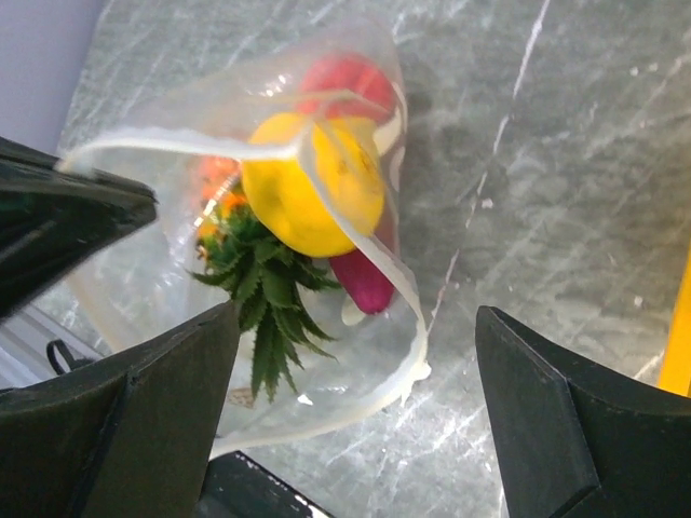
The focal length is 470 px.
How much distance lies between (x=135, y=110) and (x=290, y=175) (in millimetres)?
377

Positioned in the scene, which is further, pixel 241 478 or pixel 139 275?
pixel 139 275

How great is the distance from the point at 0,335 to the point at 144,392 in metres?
0.614

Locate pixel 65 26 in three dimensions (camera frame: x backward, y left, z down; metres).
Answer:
(-0.556, 0.323, -0.269)

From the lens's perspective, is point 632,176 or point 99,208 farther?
point 632,176

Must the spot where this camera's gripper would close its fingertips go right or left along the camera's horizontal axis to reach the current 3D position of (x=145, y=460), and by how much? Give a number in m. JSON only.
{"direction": "left", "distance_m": 0.042}

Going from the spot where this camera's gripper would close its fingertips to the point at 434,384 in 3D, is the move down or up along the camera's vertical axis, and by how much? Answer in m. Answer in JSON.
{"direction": "down", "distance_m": 0.070}

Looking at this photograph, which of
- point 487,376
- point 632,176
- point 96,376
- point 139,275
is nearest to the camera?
point 96,376

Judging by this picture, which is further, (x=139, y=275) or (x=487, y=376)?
(x=139, y=275)

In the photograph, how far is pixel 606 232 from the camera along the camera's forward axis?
281mm

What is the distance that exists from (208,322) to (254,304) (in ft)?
0.474

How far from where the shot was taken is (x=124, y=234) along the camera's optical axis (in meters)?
0.196

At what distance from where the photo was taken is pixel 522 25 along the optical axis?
1.051ft

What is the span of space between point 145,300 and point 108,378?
1.353ft

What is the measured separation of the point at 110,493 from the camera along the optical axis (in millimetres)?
80

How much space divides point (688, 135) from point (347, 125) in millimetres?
205

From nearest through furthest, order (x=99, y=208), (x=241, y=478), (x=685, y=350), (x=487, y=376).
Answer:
(x=487, y=376)
(x=99, y=208)
(x=685, y=350)
(x=241, y=478)

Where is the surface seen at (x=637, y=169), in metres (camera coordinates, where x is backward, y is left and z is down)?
(-0.276, -0.180, -0.055)

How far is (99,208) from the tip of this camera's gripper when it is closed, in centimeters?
10.7

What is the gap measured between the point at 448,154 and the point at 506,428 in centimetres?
25.6

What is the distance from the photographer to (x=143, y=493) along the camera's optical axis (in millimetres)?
91

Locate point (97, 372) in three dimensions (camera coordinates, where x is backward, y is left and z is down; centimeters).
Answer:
(-9.3, 4.8, 2.2)

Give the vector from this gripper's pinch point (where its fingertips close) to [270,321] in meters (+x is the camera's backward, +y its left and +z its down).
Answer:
(-0.123, 0.047, 0.017)

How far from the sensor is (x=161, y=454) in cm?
9.8

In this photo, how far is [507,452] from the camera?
0.110 meters

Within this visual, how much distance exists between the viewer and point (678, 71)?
0.270 metres

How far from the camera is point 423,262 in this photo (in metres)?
0.337
